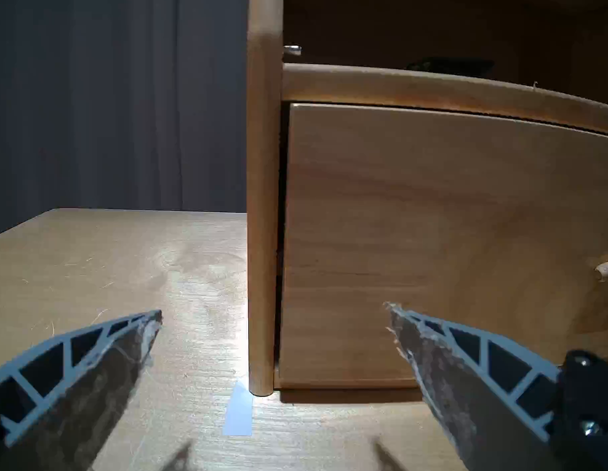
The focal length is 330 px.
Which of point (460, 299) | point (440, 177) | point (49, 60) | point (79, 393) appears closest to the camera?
point (79, 393)

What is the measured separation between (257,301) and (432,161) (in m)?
0.102

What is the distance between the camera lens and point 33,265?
0.995 ft

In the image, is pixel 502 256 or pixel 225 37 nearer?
pixel 502 256

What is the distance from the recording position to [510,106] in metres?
0.135

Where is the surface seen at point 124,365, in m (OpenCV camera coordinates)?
(-0.047, 0.035, 0.080)

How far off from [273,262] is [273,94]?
74 millimetres

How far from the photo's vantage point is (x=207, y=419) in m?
0.165

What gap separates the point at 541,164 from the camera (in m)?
0.139

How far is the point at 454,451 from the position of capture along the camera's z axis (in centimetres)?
15.3

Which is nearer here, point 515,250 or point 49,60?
point 515,250

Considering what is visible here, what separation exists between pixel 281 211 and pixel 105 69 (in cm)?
100.0

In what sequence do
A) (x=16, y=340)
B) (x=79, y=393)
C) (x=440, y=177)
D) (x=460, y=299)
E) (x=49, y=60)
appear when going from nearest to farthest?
1. (x=79, y=393)
2. (x=440, y=177)
3. (x=460, y=299)
4. (x=16, y=340)
5. (x=49, y=60)

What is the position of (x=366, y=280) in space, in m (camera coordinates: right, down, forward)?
(0.030, 0.022, 0.156)

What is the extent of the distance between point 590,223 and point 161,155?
3.215 ft

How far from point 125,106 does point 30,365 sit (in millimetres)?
1009

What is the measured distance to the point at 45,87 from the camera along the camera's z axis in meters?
0.828

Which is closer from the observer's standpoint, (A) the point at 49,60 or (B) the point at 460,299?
(B) the point at 460,299

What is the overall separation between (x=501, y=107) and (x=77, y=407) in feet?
0.593

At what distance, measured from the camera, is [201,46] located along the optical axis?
0.832 metres

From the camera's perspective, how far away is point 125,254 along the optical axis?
346 mm

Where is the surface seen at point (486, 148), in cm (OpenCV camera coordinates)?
(7.9, -3.7, 13.5)

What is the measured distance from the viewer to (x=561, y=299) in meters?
0.169
